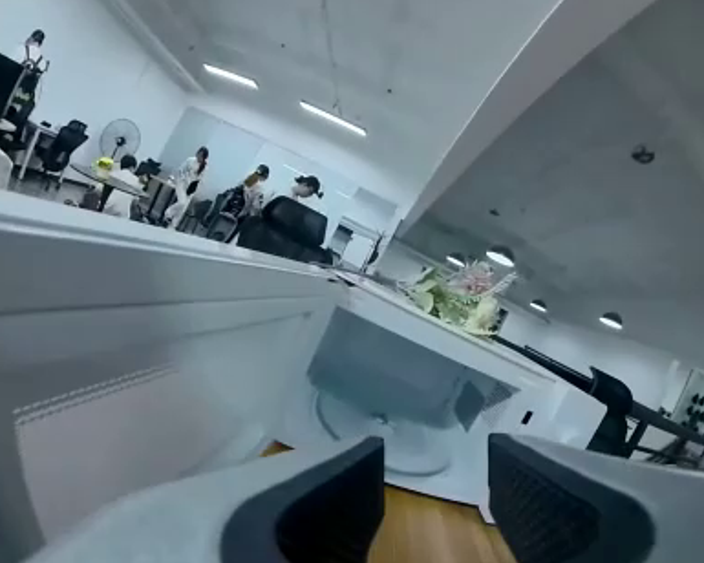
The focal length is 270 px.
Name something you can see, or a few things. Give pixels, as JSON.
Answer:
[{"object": "plate", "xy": [388, 439]}]

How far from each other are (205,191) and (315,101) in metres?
2.34

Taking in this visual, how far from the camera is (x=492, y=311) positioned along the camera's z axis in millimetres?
366

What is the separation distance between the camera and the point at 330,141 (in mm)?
4862

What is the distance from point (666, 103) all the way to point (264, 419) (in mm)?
2904

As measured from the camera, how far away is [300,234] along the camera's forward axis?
4.656 ft

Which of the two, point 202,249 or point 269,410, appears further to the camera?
point 269,410

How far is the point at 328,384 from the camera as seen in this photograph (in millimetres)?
506

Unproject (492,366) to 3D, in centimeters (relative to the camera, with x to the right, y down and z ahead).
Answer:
(17.8, 11.1, 31.2)

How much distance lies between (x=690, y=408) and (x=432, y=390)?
6.79 meters

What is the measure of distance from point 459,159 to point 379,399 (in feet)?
6.87

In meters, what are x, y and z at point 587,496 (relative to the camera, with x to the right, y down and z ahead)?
(0.048, 0.048, 0.034)

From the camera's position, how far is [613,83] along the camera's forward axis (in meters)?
1.25

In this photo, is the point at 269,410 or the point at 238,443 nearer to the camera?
the point at 238,443

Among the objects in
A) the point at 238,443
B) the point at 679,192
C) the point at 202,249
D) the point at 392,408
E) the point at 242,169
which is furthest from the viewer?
the point at 242,169

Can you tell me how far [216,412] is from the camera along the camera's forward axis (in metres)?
0.20

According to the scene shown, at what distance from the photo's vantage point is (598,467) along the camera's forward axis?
4.1 centimetres

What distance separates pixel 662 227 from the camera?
5.896 ft
